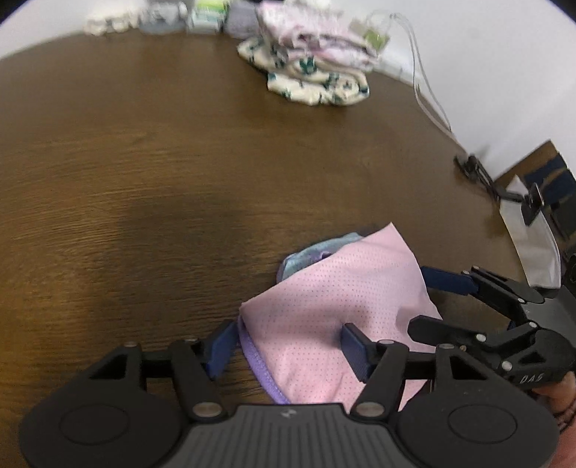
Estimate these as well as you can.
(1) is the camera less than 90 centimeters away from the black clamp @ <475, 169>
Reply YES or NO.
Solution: YES.
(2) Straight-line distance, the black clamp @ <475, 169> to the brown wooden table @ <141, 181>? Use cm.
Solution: Approximately 48.9 centimeters.
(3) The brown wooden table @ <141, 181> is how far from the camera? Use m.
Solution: Approximately 0.190 meters.
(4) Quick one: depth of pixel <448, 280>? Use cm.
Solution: Approximately 21.5 centimeters.
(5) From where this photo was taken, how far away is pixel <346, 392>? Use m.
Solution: Approximately 0.145 meters.
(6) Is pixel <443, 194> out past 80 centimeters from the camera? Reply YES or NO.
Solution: NO.
